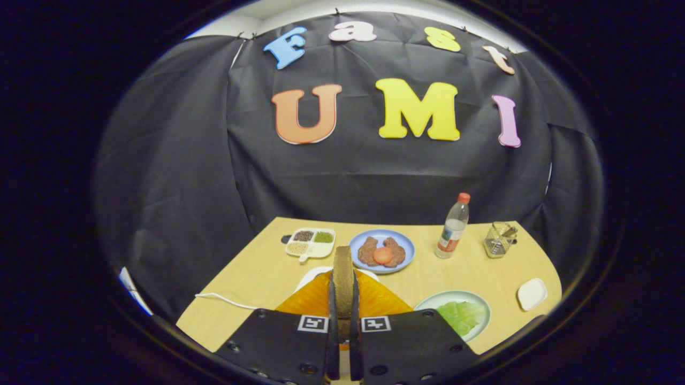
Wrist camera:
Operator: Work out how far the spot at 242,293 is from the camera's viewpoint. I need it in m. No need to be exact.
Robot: 0.32 m.
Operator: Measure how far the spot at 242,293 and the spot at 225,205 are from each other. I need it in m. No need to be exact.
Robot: 0.54 m.
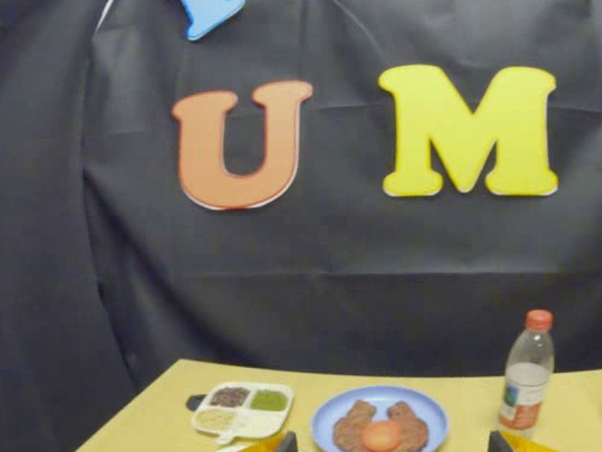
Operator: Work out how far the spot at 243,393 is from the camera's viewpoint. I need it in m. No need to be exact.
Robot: 0.64 m.
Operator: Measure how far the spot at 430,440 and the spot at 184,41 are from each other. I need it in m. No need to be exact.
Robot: 1.11 m.
